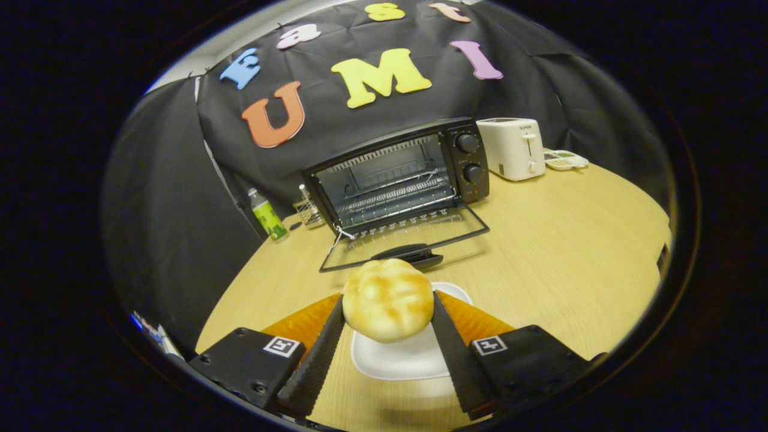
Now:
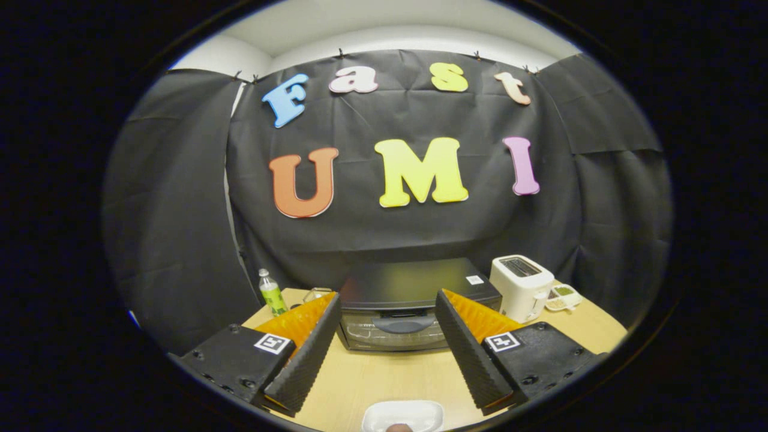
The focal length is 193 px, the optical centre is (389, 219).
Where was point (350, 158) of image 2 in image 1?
[312, 83]
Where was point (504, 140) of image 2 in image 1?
[452, 43]
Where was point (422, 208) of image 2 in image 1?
[390, 101]
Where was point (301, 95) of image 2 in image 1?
[254, 60]
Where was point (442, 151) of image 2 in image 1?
[395, 57]
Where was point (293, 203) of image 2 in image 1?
[271, 134]
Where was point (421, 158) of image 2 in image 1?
[376, 66]
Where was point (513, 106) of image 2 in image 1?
[453, 23]
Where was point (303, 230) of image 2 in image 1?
[286, 153]
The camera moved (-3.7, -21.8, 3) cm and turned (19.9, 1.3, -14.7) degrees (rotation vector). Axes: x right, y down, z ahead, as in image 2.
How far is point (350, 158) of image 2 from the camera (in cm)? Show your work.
Match in image 1: (312, 83)
Lens distortion: too large to triangulate
Estimated depth ≈ 71.8 cm
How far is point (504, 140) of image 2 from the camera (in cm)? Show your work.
Match in image 1: (452, 43)
Lens distortion: too large to triangulate
Estimated depth ≈ 67.0 cm
